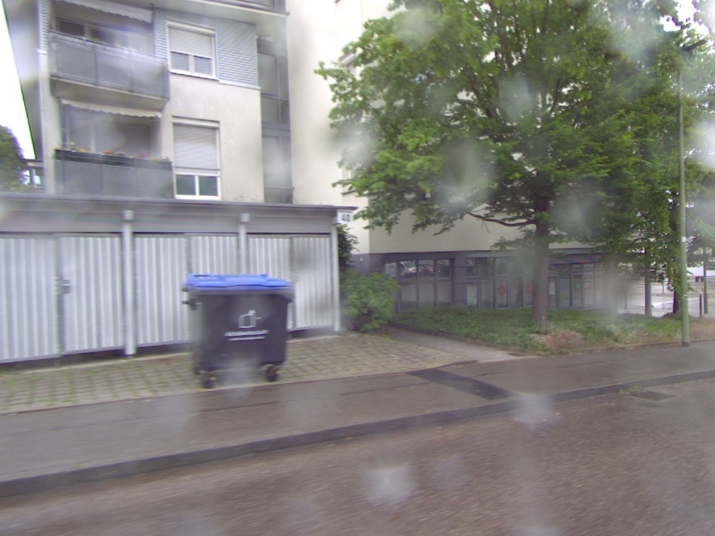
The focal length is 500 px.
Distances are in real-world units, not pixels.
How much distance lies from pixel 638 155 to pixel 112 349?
385 inches

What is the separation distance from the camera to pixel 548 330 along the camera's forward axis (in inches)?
362

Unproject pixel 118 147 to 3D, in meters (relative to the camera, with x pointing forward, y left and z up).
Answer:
(15.40, 7.16, 3.48)

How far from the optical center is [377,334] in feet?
30.6

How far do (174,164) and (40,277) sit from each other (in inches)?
354

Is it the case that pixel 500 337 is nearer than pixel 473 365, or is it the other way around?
pixel 473 365

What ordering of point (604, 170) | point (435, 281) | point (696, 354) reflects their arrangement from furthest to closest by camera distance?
1. point (435, 281)
2. point (604, 170)
3. point (696, 354)

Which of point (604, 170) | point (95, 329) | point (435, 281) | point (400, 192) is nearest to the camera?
point (95, 329)

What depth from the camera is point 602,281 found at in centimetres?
1945

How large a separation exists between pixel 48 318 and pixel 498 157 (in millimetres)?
7239

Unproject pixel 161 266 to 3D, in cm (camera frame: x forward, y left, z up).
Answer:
(780, 299, 2)

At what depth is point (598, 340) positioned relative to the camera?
31.6ft

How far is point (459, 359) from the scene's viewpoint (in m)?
7.85

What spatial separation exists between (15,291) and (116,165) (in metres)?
7.09

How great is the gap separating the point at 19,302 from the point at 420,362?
6610 millimetres

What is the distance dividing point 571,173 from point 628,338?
12.5 feet

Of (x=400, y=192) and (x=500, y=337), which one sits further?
(x=400, y=192)

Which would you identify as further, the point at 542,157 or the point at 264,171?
the point at 264,171

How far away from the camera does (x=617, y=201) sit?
1038 cm

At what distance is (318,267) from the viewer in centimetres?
915

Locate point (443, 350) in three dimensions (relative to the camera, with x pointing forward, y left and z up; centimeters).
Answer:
(821, -144, -131)

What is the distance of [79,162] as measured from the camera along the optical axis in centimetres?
1263

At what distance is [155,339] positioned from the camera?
303 inches
